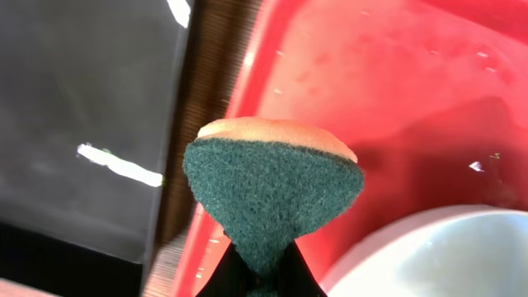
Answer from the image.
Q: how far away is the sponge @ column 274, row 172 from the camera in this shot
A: Approx. 73 mm
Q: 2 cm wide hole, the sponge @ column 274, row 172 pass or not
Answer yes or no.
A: No
